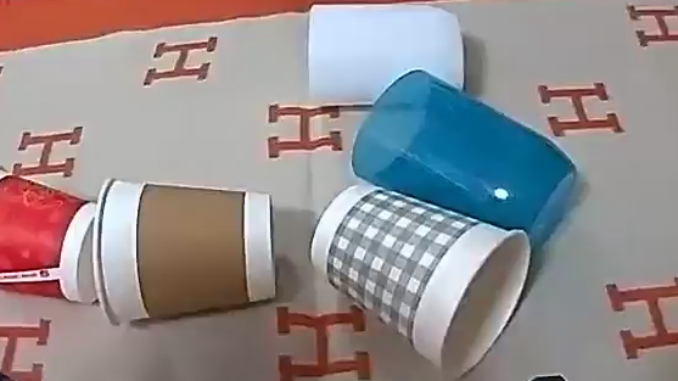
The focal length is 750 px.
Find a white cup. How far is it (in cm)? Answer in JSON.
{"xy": [385, 51], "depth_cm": 43.9}
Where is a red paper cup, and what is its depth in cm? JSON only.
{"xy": [18, 241], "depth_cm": 38.2}
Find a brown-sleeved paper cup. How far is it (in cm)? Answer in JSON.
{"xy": [186, 250], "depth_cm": 36.2}
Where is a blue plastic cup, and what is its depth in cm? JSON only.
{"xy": [461, 155], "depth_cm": 37.0}
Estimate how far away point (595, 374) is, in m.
0.340
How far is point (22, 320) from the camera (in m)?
0.416
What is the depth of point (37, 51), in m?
0.579
